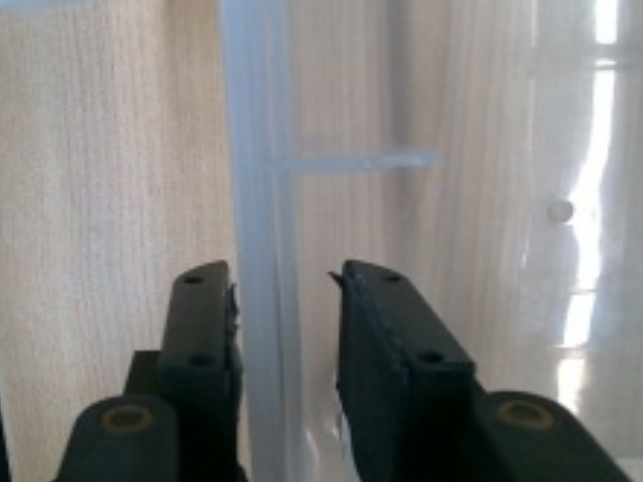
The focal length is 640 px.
Need depth of the spot at pixel (x=384, y=278) from the camera. No need to be exact. Write numbers in words.
=> ten centimetres
Could you estimate how far the spot at pixel (x=489, y=422) is from the camera? No need to be exact. Write numbers in words.
=> seven centimetres
Relative to the camera, is the spot at pixel (x=182, y=395) nearer than the spot at pixel (x=439, y=62)? True or false?
=> true
How far is the spot at pixel (x=489, y=422) located from the spot at pixel (x=439, y=62)? No need to be exact. Write numbers in words.
=> eleven centimetres
Estimate, in the real 3D scene, the distance from the spot at pixel (x=10, y=27) to the spot at pixel (x=182, y=395). No need to be exact. Write numbers in words.
=> thirteen centimetres
